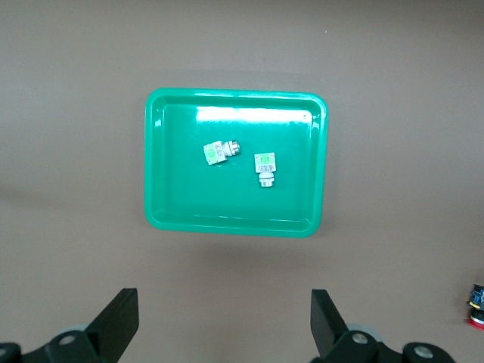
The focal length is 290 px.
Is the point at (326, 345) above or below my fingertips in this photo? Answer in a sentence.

In the photo, the point at (326, 345) is below the fingertips.

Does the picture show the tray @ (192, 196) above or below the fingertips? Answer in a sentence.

The tray @ (192, 196) appears above the fingertips in the picture.

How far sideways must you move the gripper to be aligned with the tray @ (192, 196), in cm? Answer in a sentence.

The lateral move that lines the hand up with the tray @ (192, 196) is 9.3 cm left.

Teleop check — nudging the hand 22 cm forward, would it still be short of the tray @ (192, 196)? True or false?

True

